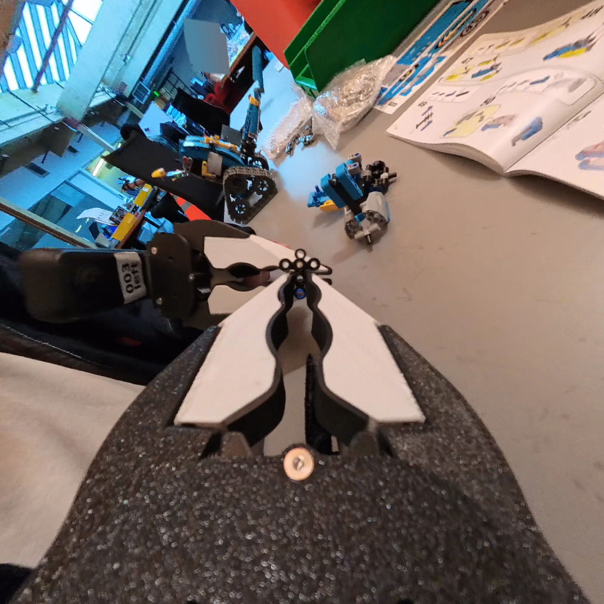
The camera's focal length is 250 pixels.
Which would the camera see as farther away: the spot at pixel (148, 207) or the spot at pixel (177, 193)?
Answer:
spot at pixel (148, 207)
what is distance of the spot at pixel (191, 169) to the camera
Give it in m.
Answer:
0.454
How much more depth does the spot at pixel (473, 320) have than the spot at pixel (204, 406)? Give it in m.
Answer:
0.092
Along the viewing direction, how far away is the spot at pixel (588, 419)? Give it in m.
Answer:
0.111
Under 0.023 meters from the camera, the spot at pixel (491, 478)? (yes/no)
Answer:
No.
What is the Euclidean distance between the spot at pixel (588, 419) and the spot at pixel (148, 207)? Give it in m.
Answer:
3.994
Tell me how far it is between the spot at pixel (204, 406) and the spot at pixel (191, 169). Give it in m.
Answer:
0.500
